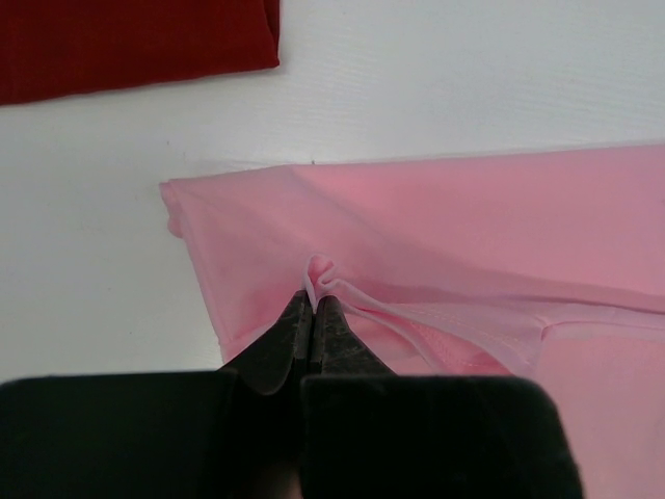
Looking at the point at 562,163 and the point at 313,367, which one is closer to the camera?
the point at 313,367

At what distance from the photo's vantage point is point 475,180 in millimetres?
241

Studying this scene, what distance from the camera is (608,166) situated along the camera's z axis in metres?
0.235

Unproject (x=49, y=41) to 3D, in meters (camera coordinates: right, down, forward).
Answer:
(-0.168, -0.126, 0.236)

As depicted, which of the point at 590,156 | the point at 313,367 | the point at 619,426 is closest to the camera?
the point at 313,367

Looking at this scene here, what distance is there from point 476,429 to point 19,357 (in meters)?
0.337

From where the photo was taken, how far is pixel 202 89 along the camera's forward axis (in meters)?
0.249

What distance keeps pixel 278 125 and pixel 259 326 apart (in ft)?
0.415

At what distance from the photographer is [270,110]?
9.73 inches

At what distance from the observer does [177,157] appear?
25.4 cm

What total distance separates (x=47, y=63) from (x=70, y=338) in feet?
0.567

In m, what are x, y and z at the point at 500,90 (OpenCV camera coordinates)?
(0.097, -0.096, 0.237)

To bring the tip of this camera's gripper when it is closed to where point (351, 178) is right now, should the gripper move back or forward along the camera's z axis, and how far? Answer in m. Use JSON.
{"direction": "forward", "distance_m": 0.097}

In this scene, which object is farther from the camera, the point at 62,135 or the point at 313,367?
the point at 62,135

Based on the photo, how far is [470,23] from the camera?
235mm

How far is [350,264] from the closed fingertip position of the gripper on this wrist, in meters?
0.101

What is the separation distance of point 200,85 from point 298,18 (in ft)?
0.237

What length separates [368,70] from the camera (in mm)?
241

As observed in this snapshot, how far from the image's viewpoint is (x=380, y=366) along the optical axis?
0.261 ft

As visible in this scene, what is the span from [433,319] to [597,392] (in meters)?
0.116

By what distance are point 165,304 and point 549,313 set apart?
0.797ft

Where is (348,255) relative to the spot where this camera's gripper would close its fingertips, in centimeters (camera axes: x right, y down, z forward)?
(1.4, -1.6, 10.0)

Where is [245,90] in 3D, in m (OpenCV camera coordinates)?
(-0.055, -0.100, 0.247)

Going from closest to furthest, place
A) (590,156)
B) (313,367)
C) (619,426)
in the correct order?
(313,367) < (590,156) < (619,426)

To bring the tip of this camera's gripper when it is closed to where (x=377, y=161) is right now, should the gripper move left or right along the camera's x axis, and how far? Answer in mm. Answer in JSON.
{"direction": "right", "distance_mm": 31}

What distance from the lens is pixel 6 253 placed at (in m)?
0.268

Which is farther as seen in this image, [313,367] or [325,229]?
[325,229]
